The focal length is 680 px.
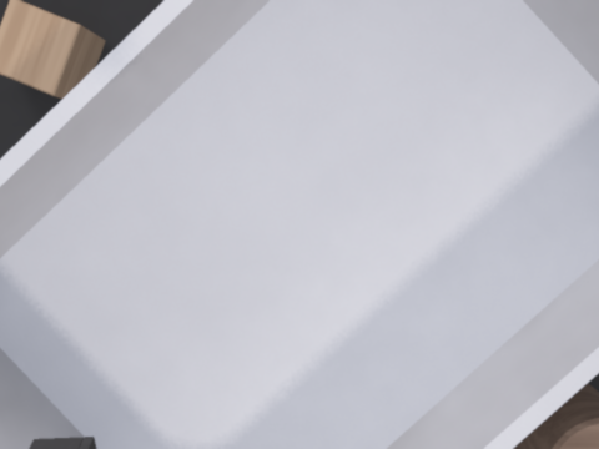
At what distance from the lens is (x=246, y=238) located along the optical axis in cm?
23.8

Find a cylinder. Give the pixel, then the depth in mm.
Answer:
(585, 425), 190 mm

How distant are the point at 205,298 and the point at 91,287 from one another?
40 millimetres

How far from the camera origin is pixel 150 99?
223mm

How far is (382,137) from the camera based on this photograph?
233 millimetres

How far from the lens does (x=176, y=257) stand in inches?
9.44

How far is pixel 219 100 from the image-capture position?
0.24 meters

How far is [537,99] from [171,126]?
126 mm

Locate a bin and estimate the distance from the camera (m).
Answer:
(327, 228), 0.236 m

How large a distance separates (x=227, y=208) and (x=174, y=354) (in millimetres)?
55

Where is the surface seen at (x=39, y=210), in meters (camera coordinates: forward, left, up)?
(0.231, 0.087, 0.005)

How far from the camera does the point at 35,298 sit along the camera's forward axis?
24.4 centimetres

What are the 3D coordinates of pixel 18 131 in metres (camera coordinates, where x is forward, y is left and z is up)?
(0.244, 0.099, 0.033)

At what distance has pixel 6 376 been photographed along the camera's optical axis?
23.6 cm

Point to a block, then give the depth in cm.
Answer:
(44, 49), 21.7 cm

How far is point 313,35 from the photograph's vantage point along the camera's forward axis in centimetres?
23.3

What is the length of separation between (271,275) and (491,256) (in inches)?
3.01
